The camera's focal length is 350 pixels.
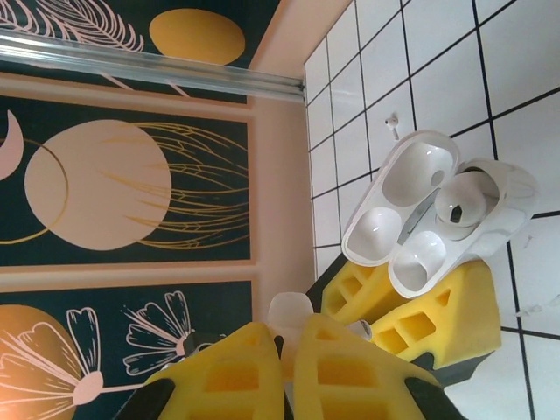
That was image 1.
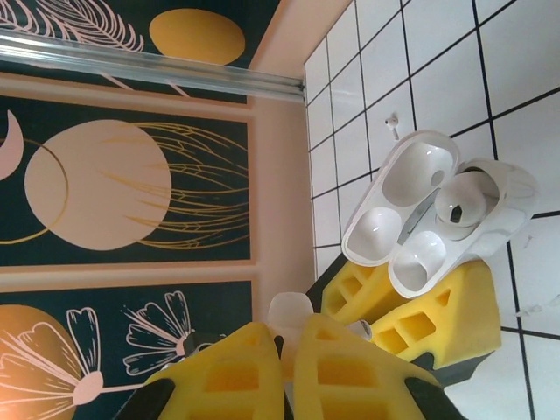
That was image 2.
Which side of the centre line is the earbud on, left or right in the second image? Right
